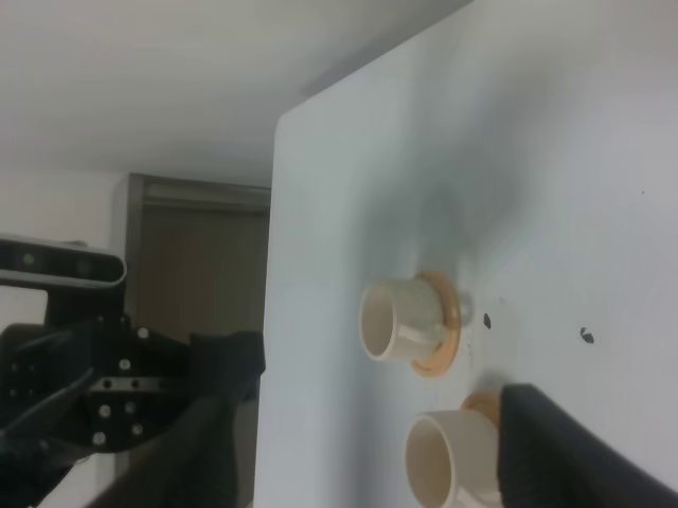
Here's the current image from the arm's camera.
lens-to-spot at pixel column 119, row 405 distance (cm): 26.1
Euclidean distance the spot at pixel column 119, row 405 to the spot at pixel column 380, row 489 (cm): 27.3
farther target (the spot at pixel column 613, row 162, the spot at pixel column 380, row 489): spot at pixel column 380, row 489
the spot at pixel column 227, row 25 distance to camera (cm): 54.3
foreground pick, the spot at pixel column 247, row 217 vs the spot at pixel column 329, row 51: spot at pixel column 329, row 51
sensor-to-spot at pixel column 603, row 105 distance (cm): 32.0
